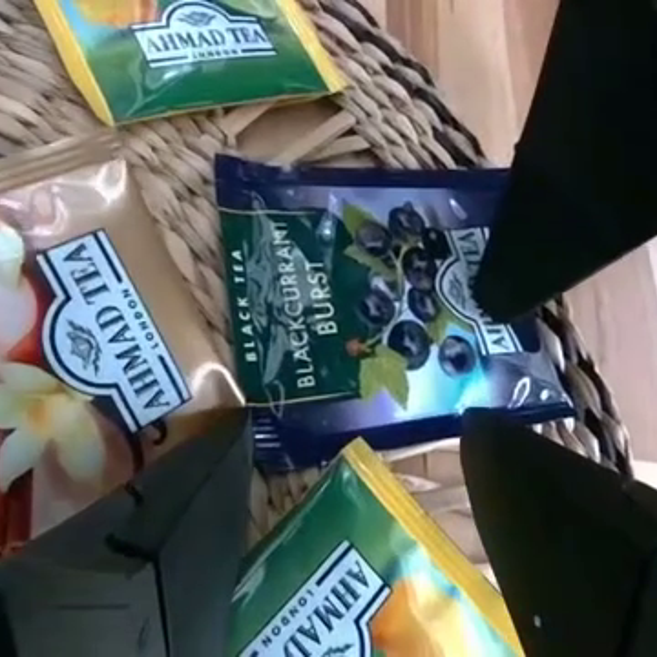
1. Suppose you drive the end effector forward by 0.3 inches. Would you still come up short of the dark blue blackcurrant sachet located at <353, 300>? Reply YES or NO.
YES
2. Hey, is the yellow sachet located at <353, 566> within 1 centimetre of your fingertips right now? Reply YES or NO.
NO
